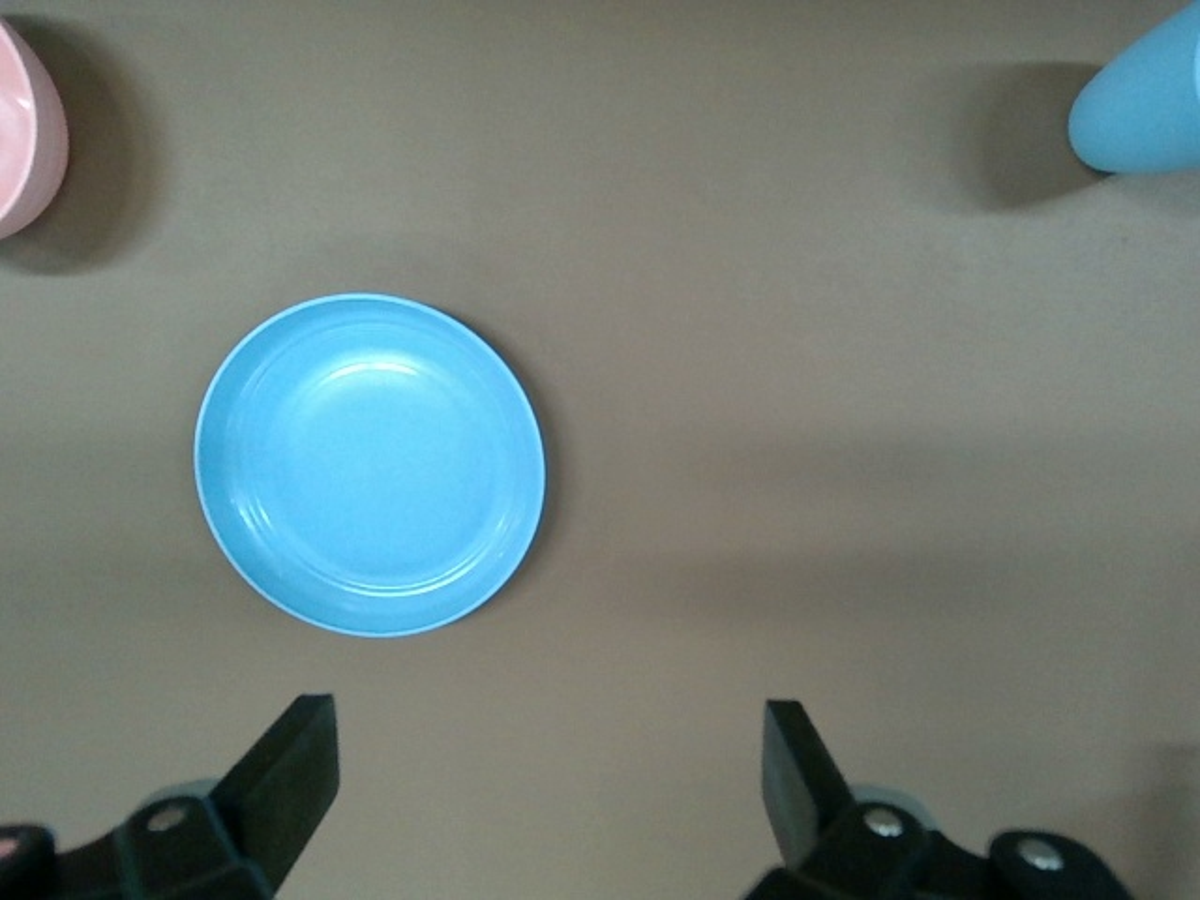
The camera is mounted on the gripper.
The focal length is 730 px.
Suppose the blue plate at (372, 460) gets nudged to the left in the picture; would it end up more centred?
No.
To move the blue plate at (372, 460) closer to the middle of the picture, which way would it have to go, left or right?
Right.
